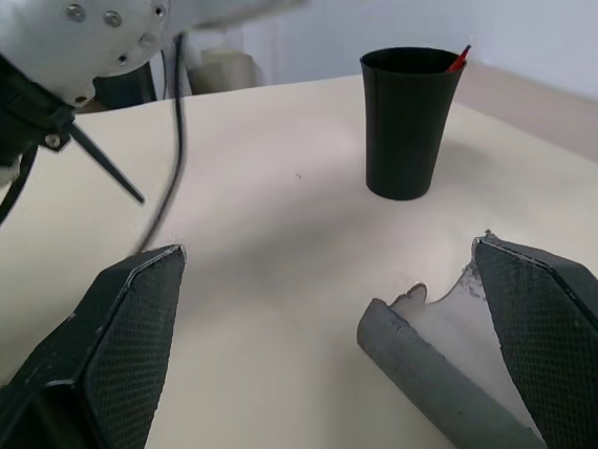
Operator: Give the depth of the point at x=391, y=127 relative to the camera. Answer in millimeters.
Robot: 328
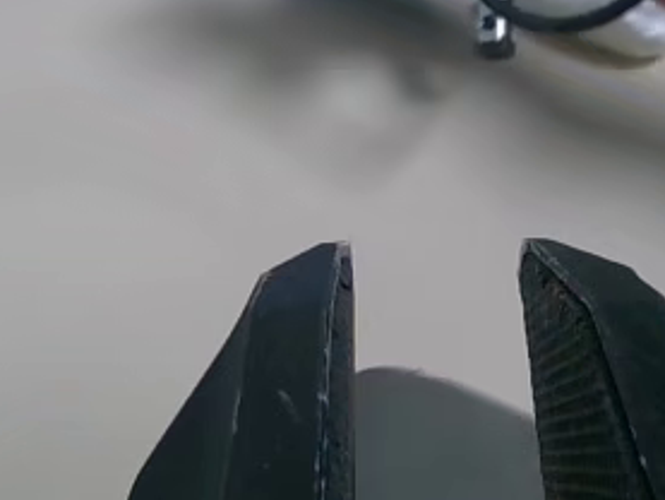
Operator: Give the depth of the point at x=301, y=179 relative to the camera. Answer in millimeters.
Robot: 304
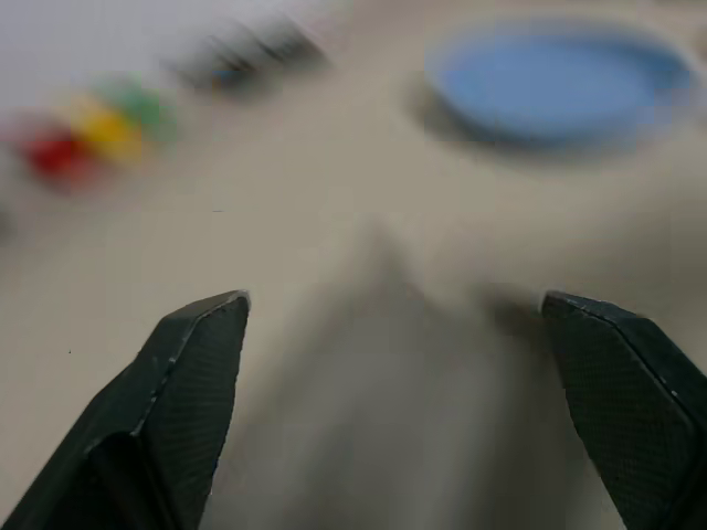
Operator: Give the depth of the point at x=45, y=157 relative to the camera. Answer in millimeters.
Robot: 331
